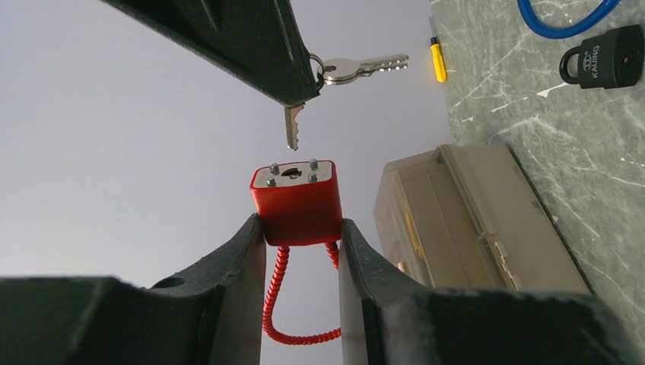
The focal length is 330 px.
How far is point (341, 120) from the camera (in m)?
0.72
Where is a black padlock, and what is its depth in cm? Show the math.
Location: (610, 53)
Edge pixels: (598, 36), (607, 88)
Apparent span = √((607 - 598)² + (88 - 36)²) = 53 px
Actual span ≈ 5.4 cm
Distance = focal length × actual span / apparent span = 330 × 5.4 / 53 = 33.6 cm
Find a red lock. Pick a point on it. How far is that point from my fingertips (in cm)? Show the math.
Where the fingertips would meet: at (308, 223), depth ≈ 14.9 cm
Red lock: at (294, 188), depth ≈ 12.3 cm
Forward = object depth - fingertip depth = 12.3 - 14.9 = -2.6 cm
Right of the fingertips ≈ -0.4 cm
Down from the fingertips ≈ -1.6 cm
Straight-line distance = √(forward² + right² + down²) = √((-2.6)² + (-0.4)² + (-1.6)²) = 3.1 cm
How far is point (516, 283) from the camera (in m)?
0.41
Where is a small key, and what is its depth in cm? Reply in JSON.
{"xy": [343, 70], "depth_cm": 11.5}
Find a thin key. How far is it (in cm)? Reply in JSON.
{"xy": [292, 112], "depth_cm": 12.0}
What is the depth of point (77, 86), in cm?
66.7
